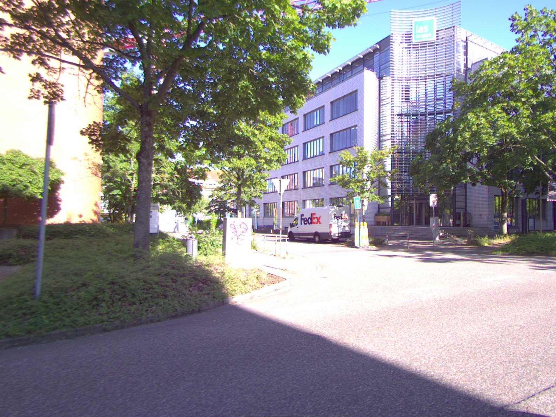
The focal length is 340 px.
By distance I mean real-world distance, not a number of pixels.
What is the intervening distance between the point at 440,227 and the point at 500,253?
11.6 metres

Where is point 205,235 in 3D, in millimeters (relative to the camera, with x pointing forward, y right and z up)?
(12850, -2715, -956)

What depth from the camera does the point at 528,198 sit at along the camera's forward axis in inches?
1377

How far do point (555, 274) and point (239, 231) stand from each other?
8.69m

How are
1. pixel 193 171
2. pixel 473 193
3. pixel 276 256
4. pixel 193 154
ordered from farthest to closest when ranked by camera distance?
pixel 473 193
pixel 193 171
pixel 193 154
pixel 276 256

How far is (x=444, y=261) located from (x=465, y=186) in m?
24.1

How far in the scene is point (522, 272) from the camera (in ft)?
30.2

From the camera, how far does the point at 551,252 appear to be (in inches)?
620

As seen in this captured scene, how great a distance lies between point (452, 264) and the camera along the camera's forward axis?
424 inches

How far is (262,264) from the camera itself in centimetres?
1011

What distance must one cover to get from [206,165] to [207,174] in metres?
9.42

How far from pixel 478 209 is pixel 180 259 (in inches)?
1249

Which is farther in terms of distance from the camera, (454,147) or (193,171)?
(193,171)

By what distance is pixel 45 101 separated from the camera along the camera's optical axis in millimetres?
4901

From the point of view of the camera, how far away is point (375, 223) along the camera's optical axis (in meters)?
31.4

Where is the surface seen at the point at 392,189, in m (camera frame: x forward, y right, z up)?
(40.25, 13.60, 2.15)

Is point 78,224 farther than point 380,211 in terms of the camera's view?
No

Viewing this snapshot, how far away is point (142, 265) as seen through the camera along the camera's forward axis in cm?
628

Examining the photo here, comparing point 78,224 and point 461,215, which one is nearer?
point 78,224

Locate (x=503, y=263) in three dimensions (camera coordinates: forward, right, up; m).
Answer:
(11.33, 7.59, -1.77)

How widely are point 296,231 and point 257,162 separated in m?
9.99

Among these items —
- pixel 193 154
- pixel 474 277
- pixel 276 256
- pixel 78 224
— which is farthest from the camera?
pixel 193 154

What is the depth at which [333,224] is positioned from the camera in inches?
989
